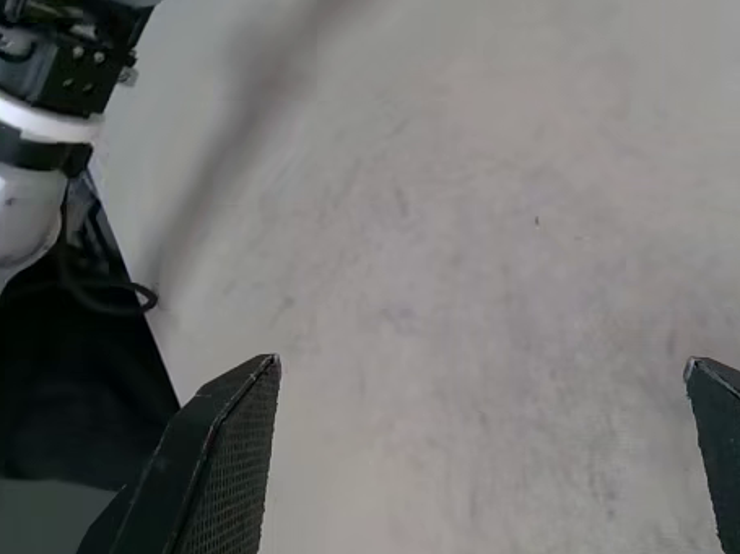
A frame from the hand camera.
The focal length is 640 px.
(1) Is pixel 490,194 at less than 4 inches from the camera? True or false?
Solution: False.
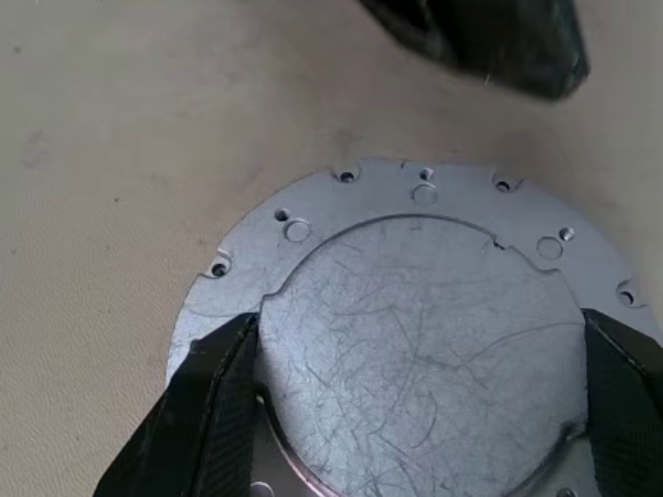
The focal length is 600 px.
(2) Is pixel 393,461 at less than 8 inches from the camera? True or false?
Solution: True.
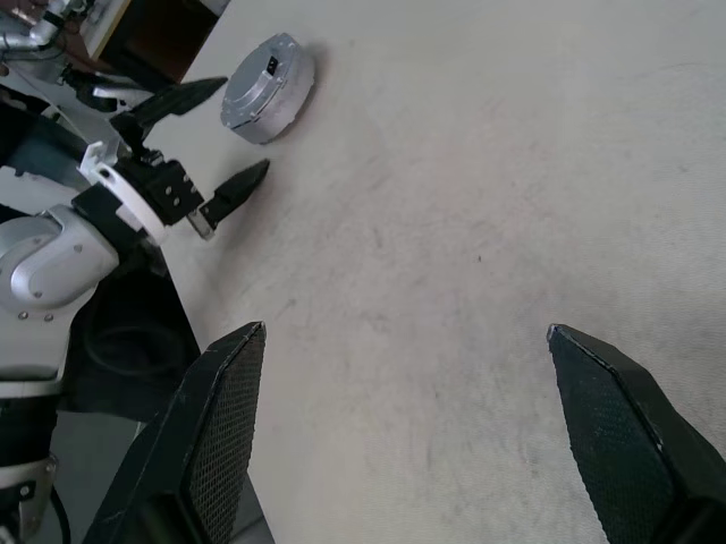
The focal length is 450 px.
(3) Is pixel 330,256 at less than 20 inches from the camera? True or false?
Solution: True.
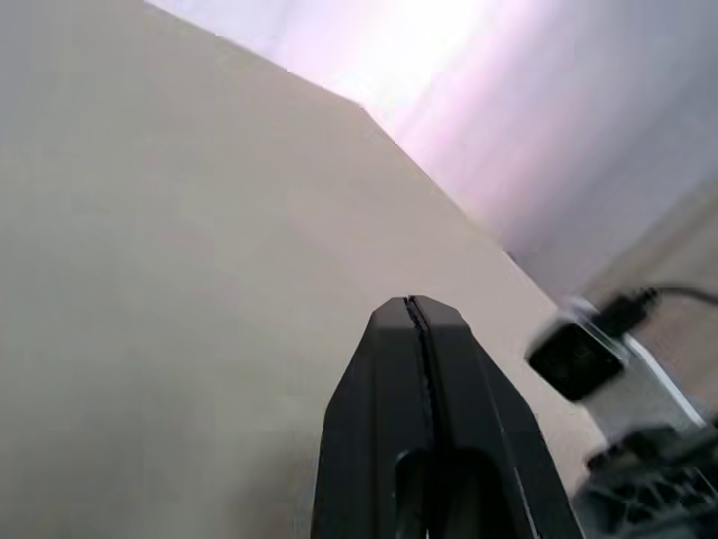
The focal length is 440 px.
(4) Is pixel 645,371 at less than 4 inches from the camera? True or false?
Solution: False.
